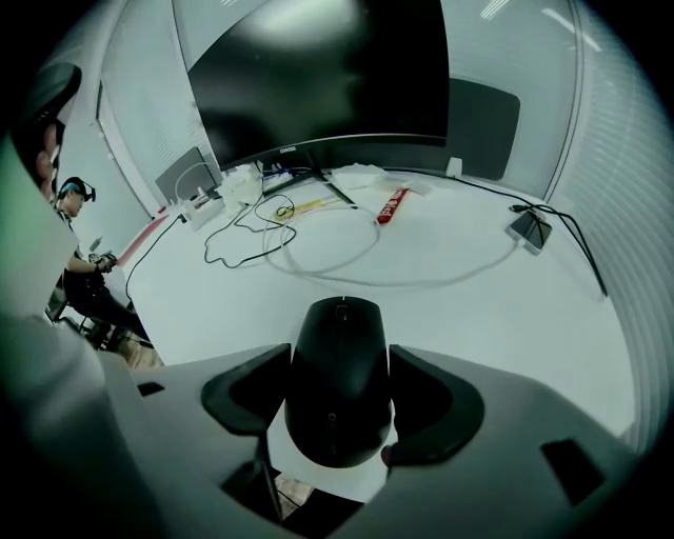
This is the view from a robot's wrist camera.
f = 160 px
[request] The mouse at (340, 358) is how far from the camera? Reply in plain English.
[reply] It's 9 cm away.
[request] From this vantage point, how far off is the spot at pixel (434, 244)? Reply in plain English.
[reply] Close to 20 cm.
[request] If I drew a straight line from the mouse at (340, 358) to the spot at pixel (216, 261), how long would it be? Reply in plain English.
[reply] Approximately 29 cm.
[request] Roughly how far is the spot at pixel (195, 220) from the spot at pixel (252, 325) in the actual scene? Reply in plain English.
[reply] 44 cm
[request] Tell me which of the spot at pixel (436, 371) and the spot at pixel (252, 325) is more distant from the lens. Reply in plain English.
[reply] Looks like the spot at pixel (252, 325).
[request] distance from the spot at pixel (282, 240) to the spot at pixel (434, 244)? Reply in plain English.
[reply] It comes to 23 cm.
[request] What's the straight distance from the spot at pixel (436, 371) over to the spot at pixel (293, 139)? Reply in plain English.
[reply] Around 41 cm, point to point.
